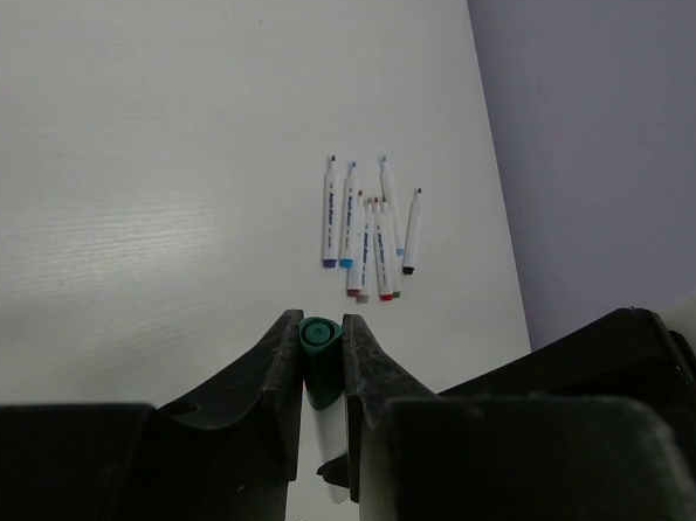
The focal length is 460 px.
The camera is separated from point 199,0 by 0.364 metres.
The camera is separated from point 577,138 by 0.708 metres.
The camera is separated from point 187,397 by 0.079 metres.
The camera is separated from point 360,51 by 0.514 metres.
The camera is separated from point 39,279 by 0.260 metres.
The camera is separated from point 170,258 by 0.321 metres.
